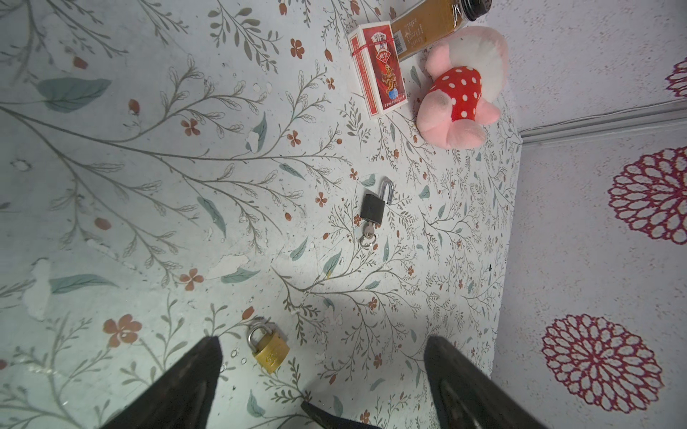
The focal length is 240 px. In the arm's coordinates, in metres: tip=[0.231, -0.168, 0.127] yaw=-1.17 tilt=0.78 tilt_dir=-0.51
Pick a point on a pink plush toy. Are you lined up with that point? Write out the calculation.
Pink plush toy: at (466, 66)
Where the gripper would land if lowered vertically: (224, 278)
Gap right in the image: about 0.308 m
Gap up in the image: about 0.237 m
Image right, in the arm's axes = (cos(yaw), sin(yaw)) = (cos(-1.17), sin(-1.17)) = (0.390, -0.921)
Image up, in the arm's axes = (-sin(yaw), cos(yaw)) = (0.921, 0.390)
Move = gap right * image right + gap up * image up = 0.308 * (0.390, -0.921) + 0.237 * (0.921, 0.390) = (0.338, -0.191) m
New position = tip + move = (0.231, -0.168) + (0.338, -0.191) = (0.569, -0.359) m
Distance to move = sqrt(0.338^2 + (-0.191)^2) = 0.388 m
Lined up (within 0.02 m)? 0.388 >= 0.02, so no
